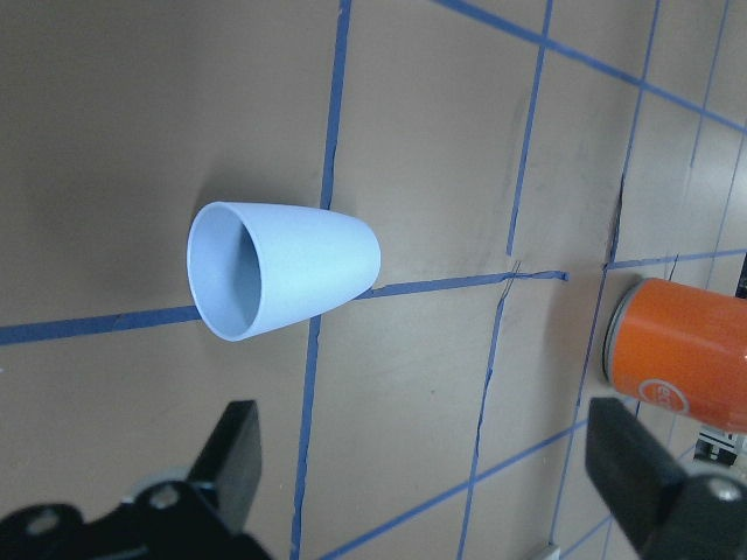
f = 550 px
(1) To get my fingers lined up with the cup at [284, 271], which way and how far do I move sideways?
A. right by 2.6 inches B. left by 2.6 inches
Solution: B
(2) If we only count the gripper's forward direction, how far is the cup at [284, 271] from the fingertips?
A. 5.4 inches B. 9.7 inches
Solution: A
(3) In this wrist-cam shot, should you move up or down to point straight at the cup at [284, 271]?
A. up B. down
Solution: A
